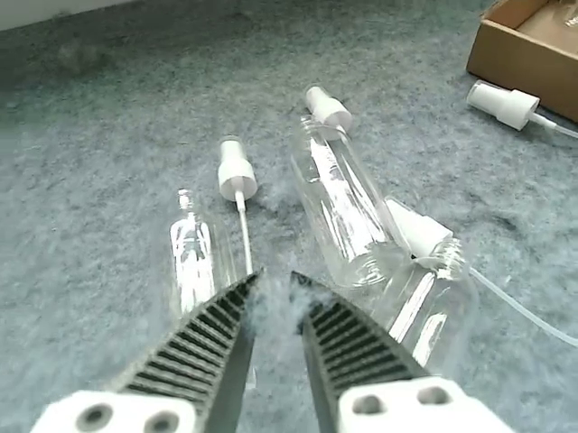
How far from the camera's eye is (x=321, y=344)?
3.95 inches

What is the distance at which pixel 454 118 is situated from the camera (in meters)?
0.289

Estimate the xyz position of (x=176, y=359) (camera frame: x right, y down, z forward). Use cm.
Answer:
(-2.6, 3.3, 9.3)

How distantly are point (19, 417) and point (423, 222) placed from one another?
22.3cm

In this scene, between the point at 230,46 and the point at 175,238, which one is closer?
the point at 175,238

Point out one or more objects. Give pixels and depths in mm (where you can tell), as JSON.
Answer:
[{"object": "long bottle", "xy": [339, 203]}, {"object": "slim bottle", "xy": [191, 253], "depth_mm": 236}]

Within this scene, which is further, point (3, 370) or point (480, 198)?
point (480, 198)

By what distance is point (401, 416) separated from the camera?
2.84 inches

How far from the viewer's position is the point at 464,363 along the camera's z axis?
19.8cm

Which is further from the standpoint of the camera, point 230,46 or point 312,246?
point 230,46

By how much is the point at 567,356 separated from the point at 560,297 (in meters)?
0.031

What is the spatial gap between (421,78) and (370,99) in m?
0.046

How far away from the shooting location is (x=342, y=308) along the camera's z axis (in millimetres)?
111

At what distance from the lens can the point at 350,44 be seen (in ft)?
1.128

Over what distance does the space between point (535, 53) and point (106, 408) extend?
312 mm

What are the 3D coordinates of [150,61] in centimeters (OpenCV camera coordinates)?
(-11.5, -12.7, 33.9)

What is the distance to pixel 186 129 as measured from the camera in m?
0.293

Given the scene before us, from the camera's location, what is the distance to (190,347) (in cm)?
9.6
